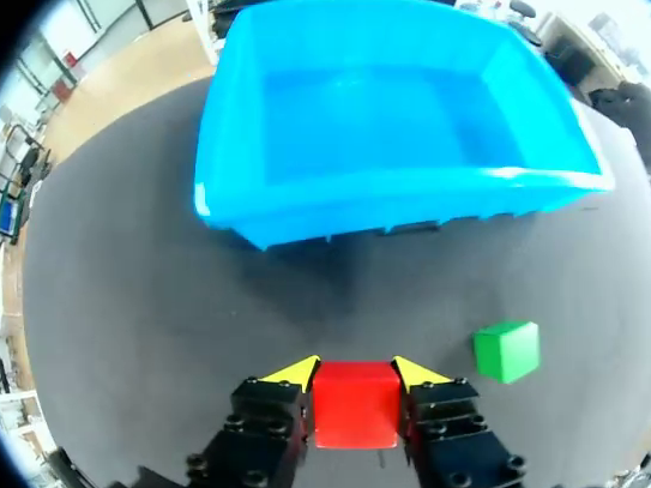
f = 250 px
Prompt: What is the Euclidean distance between the blue plastic box at column 249, row 200 and the green cube at column 508, row 349 in centimeters?
Response: 13.9 cm

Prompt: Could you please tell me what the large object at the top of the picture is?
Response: It is an open blue plastic bin.

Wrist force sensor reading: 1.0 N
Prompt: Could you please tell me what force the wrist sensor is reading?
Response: 1.0 N.

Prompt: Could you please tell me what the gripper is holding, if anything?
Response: A red cube.

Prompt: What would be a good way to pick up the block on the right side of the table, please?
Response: Grip it gently by two opposite sides.

